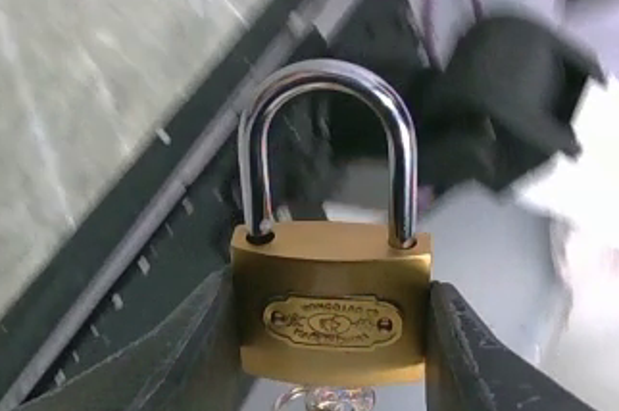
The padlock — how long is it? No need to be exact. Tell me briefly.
close to 6 cm
